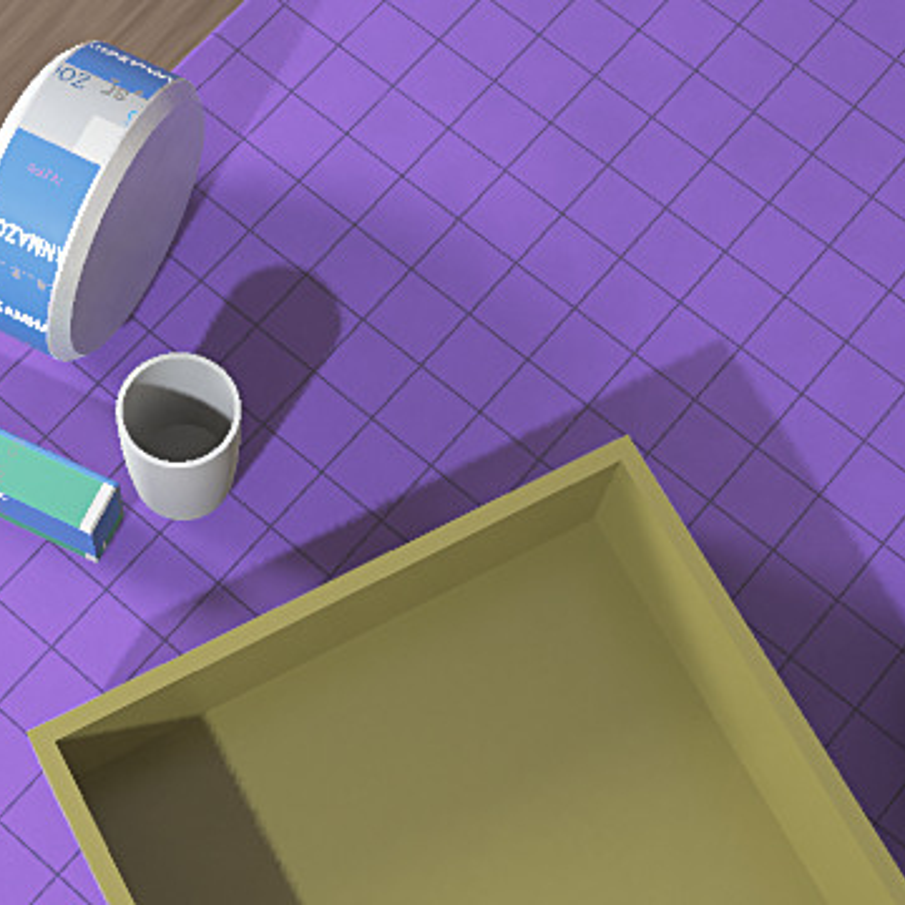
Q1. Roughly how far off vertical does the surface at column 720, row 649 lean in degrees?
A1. 0

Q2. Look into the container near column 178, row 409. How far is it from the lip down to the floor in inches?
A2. 1.7

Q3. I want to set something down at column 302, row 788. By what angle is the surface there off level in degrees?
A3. 0

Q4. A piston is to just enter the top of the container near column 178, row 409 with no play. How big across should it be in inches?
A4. 1.2

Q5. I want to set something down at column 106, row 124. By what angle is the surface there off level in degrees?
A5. 6

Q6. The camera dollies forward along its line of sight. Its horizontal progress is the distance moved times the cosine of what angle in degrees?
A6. 68

